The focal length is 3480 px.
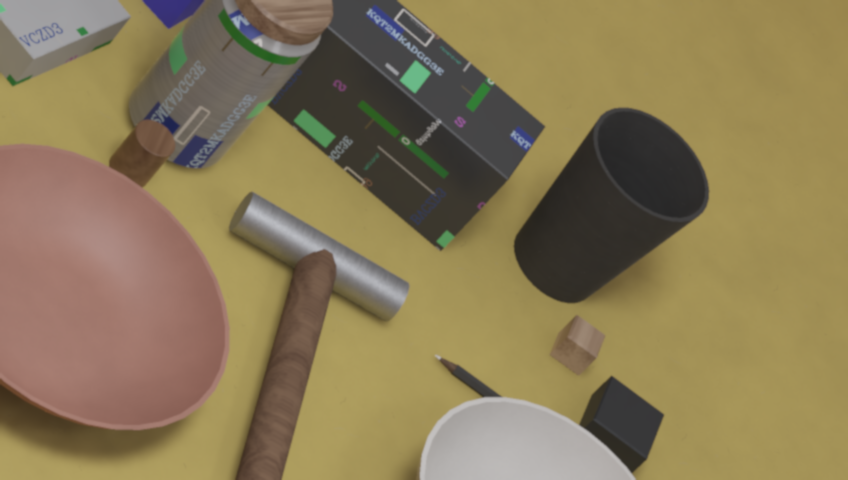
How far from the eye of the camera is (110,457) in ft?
6.200

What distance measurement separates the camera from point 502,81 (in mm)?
2276

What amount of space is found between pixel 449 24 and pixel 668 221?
0.256 metres

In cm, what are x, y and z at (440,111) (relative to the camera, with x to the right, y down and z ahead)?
(1.0, -7.7, 209.5)

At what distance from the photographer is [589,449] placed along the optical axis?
2.036 meters

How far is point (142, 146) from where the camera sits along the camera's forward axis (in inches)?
78.74

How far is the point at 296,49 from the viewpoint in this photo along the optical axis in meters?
1.988

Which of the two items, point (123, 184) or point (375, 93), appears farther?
point (375, 93)

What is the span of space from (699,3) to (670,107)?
4.84 inches

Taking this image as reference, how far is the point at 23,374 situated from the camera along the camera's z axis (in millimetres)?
1885

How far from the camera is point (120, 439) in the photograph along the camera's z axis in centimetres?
190.2

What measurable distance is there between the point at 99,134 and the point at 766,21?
63.3 centimetres

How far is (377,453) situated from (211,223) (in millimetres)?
169

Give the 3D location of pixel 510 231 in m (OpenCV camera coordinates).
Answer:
(0.054, -0.005, 2.190)

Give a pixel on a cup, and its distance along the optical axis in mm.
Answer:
[611,205], 2103 mm

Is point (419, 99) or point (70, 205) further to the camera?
point (419, 99)

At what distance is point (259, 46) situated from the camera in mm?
1977
